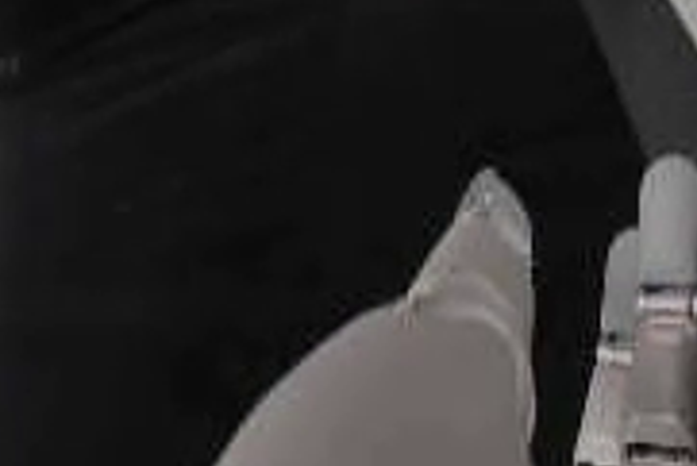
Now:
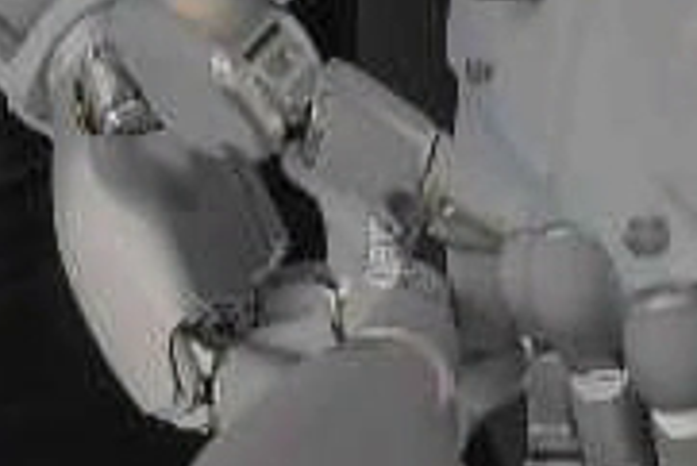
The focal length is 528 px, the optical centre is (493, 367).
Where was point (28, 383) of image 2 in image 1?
[189, 145]
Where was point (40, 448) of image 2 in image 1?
[198, 200]
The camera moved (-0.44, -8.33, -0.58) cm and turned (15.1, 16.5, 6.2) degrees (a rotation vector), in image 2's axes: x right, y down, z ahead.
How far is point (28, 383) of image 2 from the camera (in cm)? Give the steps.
Match in image 1: (189, 145)
Lens distortion: too large to triangulate
Depth ≈ 84.1 cm
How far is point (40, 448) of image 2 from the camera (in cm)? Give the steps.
Match in image 1: (198, 200)
Lens distortion: too large to triangulate
Depth ≈ 76.1 cm
